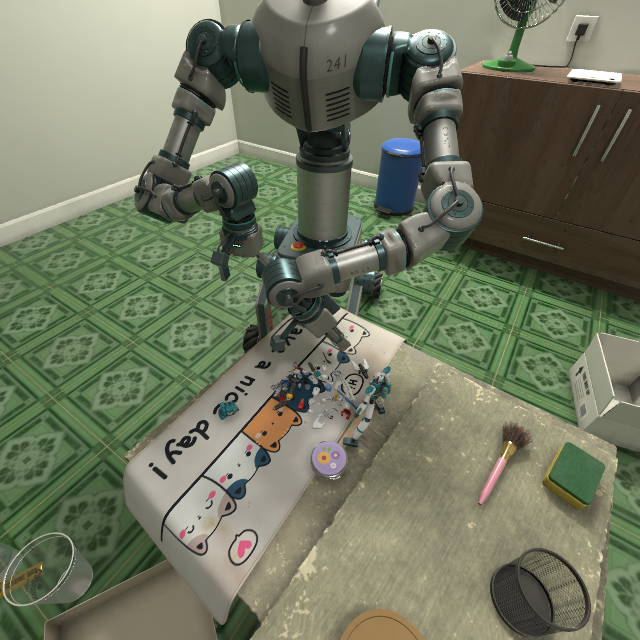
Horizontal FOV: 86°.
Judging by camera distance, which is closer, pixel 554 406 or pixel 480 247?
pixel 554 406

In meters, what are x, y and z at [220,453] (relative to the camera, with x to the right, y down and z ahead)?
(-0.195, 0.262, 0.676)

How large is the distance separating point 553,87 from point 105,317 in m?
1.94

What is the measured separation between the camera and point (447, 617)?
47.5 cm

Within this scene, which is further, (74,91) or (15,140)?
(74,91)

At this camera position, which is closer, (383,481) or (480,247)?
(383,481)

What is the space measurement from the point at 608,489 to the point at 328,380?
54.9cm

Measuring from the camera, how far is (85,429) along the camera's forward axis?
1056 mm

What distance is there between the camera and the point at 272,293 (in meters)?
0.56

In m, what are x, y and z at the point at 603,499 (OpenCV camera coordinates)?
(0.486, 0.308, 0.591)

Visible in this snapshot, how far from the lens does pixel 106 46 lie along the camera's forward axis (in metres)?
1.83

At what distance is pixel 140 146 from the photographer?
2.18m

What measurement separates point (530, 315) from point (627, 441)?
0.59 metres

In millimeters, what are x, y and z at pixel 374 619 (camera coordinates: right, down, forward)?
(67, 369, 424)

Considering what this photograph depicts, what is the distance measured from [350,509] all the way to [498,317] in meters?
1.18

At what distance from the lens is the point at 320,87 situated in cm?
69.6

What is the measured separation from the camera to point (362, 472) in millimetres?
658

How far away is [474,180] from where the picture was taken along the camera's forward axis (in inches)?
62.94

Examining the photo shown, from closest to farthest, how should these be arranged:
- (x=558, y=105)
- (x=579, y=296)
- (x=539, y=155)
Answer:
(x=558, y=105) → (x=539, y=155) → (x=579, y=296)

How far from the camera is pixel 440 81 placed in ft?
2.10

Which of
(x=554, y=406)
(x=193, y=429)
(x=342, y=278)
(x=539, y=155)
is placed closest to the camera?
(x=342, y=278)

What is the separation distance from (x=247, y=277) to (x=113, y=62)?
1.46 metres

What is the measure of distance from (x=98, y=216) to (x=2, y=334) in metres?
0.96
